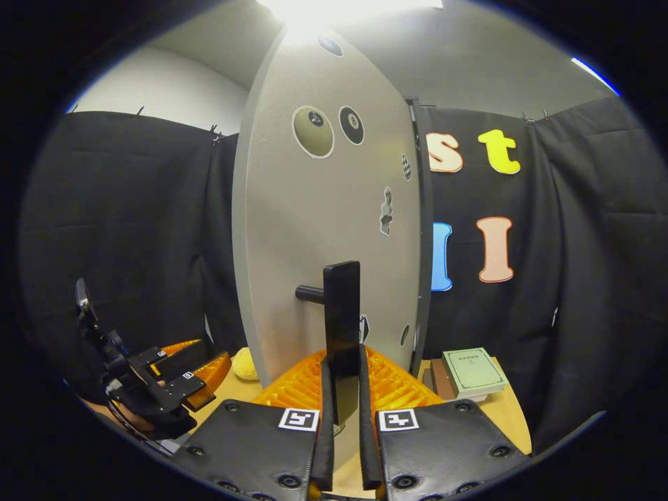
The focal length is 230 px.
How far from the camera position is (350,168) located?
0.18 meters

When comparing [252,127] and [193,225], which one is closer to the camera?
[252,127]

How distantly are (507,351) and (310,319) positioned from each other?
3.380ft

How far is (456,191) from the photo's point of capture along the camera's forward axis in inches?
28.50

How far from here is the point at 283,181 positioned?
0.409 ft

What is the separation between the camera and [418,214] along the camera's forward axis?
356 mm

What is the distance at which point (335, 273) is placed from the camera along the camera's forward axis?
113mm

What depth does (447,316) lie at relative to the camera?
2.483 ft

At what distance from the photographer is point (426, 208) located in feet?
1.16

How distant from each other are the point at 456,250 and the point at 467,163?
406 millimetres

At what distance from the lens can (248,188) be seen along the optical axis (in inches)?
4.17

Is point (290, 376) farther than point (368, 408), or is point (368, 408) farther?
point (290, 376)

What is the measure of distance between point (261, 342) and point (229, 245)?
1107 millimetres

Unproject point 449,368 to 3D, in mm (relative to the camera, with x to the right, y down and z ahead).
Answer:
(370, 435, 547)

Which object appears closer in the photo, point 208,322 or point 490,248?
point 490,248

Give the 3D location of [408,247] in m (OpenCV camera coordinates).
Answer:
(0.112, -0.006, 0.319)

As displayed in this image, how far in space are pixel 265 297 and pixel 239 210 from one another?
5.6 centimetres

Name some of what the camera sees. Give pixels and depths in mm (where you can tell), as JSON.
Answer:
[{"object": "wooden table", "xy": [513, 425]}, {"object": "green-covered book", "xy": [473, 370], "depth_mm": 494}]
